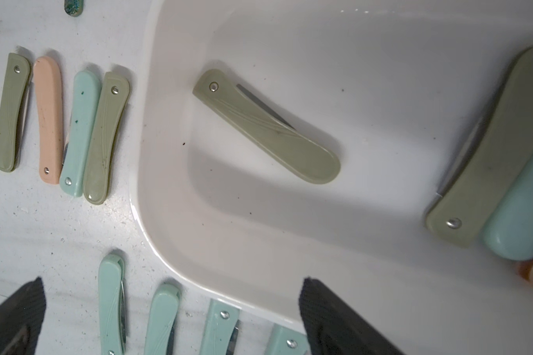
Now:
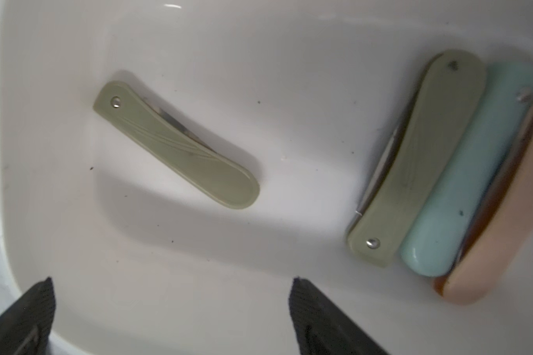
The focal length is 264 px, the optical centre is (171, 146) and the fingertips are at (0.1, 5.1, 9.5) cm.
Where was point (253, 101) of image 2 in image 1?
[337, 88]
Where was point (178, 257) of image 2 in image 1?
[257, 226]
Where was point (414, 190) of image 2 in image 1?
[499, 174]
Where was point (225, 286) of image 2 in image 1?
[302, 254]
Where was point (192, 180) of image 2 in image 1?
[277, 155]
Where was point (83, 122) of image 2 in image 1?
[183, 103]
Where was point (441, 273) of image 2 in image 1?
[527, 257]
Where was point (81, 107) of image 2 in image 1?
[183, 90]
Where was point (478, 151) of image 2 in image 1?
out of view
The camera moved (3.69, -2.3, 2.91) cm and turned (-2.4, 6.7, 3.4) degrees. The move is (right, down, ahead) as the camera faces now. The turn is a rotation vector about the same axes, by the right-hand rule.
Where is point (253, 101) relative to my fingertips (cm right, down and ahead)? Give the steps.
Match in image 1: (337, 88)
Lens distortion: small
With the camera's turn undone = (337, 88) rotated by (2.4, -6.7, -3.4) degrees = (294, 72)
Shift in x = 294 - 253 = 41 px
Pixels from centre = 294 - 171 = 123 px
Depth = (focal length * move right - pixels from centre * move ahead) / shift = (264 * 3.69 - 123 * 2.91) / 41 = (974.16 - 357.93) / 41 = 616.23 / 41 = 15.0 cm
Right of the camera ≈ 4.7 cm
Down from the camera ≈ -2.4 cm
Offset = (right, down, depth) - fingertips = (4.7, -2.4, 15.0) - (0.1, 5.1, 9.5) = (4.6, -7.5, 5.5) cm
Between the fingers? no
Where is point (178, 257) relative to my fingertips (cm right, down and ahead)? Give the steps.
Match in image 1: (257, 226)
Lens distortion: small
With the camera's turn undone = (257, 226) rotated by (2.4, -6.7, -3.4) degrees = (227, 208)
Shift in x = 227 - 178 = 49 px
Pixels from centre = 227 - 171 = 56 px
Depth = (focal length * move right - pixels from centre * move ahead) / shift = (264 * 3.69 - 56 * 2.91) / 49 = (974.16 - 162.96) / 49 = 811.2 / 49 = 16.6 cm
Right of the camera ≈ 0.5 cm
Down from the camera ≈ 6.5 cm
Offset = (right, down, depth) - fingertips = (0.5, 6.5, 16.6) - (0.1, 5.1, 9.5) = (0.4, 1.4, 7.1) cm
Between the fingers? no
